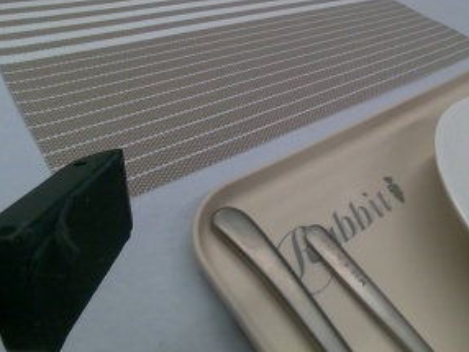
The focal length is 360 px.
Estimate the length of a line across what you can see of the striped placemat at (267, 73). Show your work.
Real span ≈ 40.1 cm
Endpoints: (11, 93), (460, 59)
Span in the image = √((460 − 11)² + (93 − 59)²) = 450 px
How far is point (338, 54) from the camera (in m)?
0.34
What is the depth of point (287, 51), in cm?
32.6
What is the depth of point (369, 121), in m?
0.25
